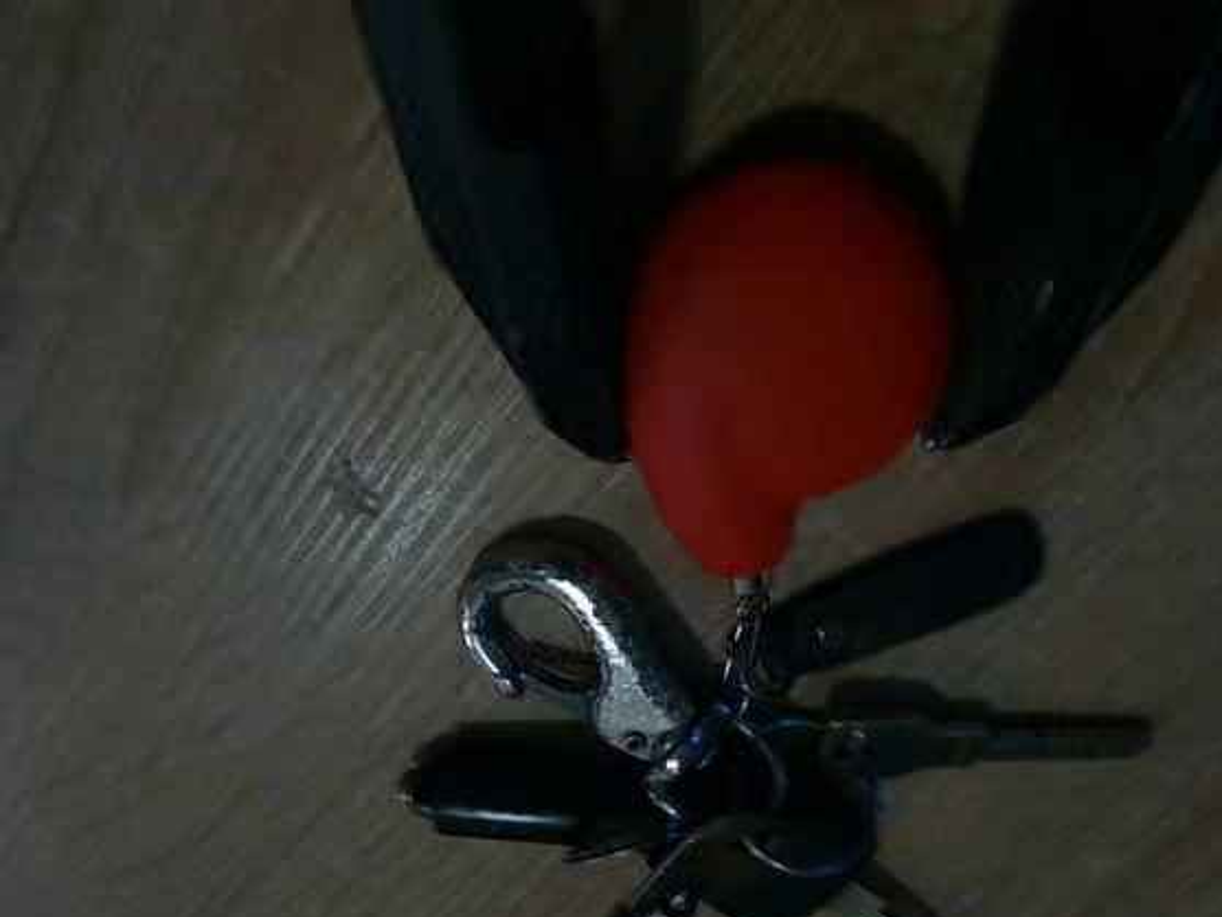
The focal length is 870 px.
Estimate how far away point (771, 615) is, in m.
0.127
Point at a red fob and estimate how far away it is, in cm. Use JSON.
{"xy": [788, 354], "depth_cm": 9.1}
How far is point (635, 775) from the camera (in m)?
0.131
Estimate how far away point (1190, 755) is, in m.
0.144
